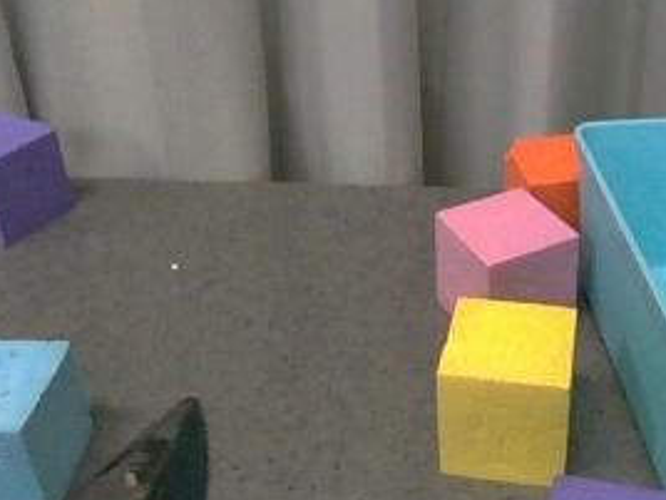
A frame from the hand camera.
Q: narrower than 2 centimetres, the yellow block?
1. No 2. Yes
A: 1
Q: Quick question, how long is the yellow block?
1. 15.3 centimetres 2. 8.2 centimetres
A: 2
